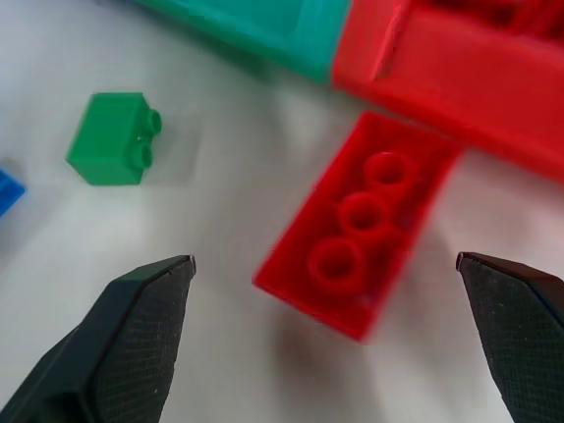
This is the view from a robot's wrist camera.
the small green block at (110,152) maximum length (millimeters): 38
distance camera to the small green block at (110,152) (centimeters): 13.6
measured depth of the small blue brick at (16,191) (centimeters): 14.5
